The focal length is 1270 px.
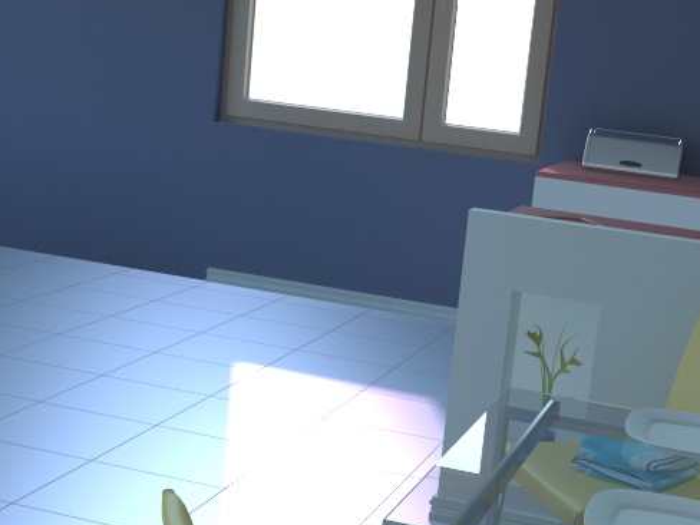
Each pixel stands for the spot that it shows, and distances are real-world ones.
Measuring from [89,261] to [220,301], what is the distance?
0.88 metres

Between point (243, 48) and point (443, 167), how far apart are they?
1049 millimetres

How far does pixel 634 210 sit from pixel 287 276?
1.76 meters

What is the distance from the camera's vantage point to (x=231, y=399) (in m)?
4.07

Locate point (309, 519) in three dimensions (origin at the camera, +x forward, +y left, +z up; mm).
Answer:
(3146, 100, -636)

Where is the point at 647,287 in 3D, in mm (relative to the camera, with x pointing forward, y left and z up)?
(2924, -694, -58)

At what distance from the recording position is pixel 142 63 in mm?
5749

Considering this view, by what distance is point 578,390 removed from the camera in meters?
3.38

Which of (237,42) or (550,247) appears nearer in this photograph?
(550,247)

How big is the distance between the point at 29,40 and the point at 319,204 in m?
1.56

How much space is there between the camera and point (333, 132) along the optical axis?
18.2ft

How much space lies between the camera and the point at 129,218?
5886 mm

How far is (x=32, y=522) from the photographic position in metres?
3.00

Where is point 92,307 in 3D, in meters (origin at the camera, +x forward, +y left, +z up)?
(5.11, 1.01, -0.18)

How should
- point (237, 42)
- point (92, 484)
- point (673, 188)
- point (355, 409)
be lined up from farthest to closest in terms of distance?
point (237, 42), point (673, 188), point (355, 409), point (92, 484)

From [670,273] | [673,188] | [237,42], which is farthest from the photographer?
[237,42]

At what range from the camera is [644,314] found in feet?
9.63

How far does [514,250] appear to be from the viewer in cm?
302

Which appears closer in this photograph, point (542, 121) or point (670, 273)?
point (670, 273)

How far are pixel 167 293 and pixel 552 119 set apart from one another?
178 cm

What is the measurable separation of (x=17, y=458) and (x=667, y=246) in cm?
177

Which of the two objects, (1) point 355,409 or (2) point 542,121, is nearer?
(1) point 355,409

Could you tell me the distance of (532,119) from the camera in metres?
5.22
